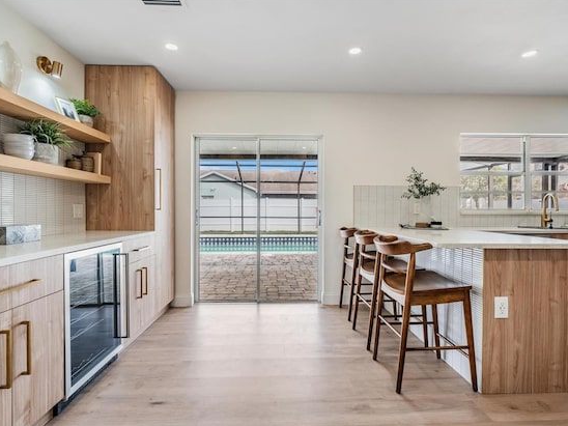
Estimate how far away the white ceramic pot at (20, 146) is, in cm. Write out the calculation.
Edge pixels: (2, 146), (35, 146)
Real size ≈ 21.2 cm
Size in the image = 35 - 2 = 33 px
Focal length ≈ 310 px
Depth = focal length * real size / size in the image = 310 * 21.2 / 33 = 199.2 cm
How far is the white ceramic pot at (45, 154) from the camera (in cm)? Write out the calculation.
Edge pixels: (34, 151), (59, 155)
Real size ≈ 17.8 cm
Size in the image = sqrt((59 - 34)^2 + (155 - 151)^2) = 25 px
Depth = focal length * real size / size in the image = 310 * 17.8 / 25 = 220.7 cm
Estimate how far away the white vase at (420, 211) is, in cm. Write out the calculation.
Edge pixels: (422, 197), (422, 223)
Real size ≈ 31.7 cm
Size in the image = 223 - 197 = 26 px
Depth = focal length * real size / size in the image = 310 * 31.7 / 26 = 378.0 cm
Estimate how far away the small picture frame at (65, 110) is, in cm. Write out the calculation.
Edge pixels: (54, 97), (79, 121)
Real size ≈ 28.4 cm
Size in the image = sqrt((79 - 54)^2 + (121 - 97)^2) = 35 px
Depth = focal length * real size / size in the image = 310 * 28.4 / 35 = 251.5 cm
